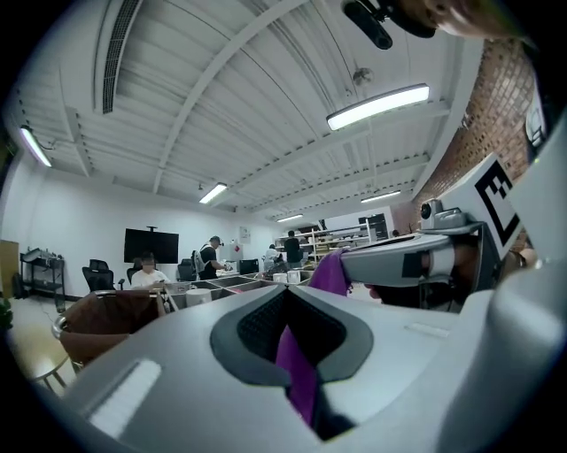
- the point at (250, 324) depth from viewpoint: 2.5 inches
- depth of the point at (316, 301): 3.1 inches
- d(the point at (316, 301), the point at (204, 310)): 2.8 inches
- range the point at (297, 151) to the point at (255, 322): 101.1 inches
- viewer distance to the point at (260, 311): 2.9 inches
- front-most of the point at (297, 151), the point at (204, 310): the point at (204, 310)
